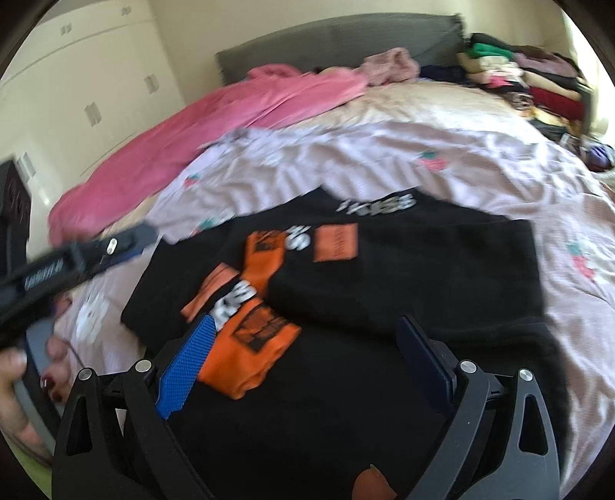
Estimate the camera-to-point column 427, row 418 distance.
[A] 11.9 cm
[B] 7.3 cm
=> A
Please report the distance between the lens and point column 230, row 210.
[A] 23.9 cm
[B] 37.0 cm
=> B
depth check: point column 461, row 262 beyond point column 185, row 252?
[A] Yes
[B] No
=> B
